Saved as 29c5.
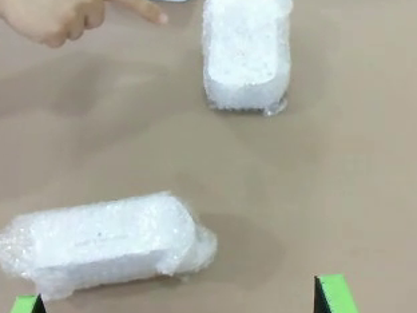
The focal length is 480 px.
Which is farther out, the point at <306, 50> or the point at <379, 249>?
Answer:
The point at <306, 50>
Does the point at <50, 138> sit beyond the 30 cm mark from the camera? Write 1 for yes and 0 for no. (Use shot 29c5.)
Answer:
1
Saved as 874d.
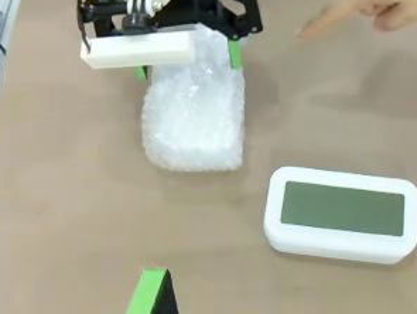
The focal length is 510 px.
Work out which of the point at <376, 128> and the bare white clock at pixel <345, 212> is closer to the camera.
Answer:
The bare white clock at pixel <345, 212>
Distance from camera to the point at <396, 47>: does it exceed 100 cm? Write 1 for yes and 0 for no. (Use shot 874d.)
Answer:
0
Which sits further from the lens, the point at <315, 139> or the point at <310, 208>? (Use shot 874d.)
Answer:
The point at <315, 139>
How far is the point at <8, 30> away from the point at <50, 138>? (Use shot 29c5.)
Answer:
Approx. 19.1 cm
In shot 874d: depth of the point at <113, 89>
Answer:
Approx. 58.1 cm
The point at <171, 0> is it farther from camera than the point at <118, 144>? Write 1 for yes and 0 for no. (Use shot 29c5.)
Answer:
1
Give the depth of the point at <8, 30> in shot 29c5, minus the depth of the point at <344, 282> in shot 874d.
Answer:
14.6 cm
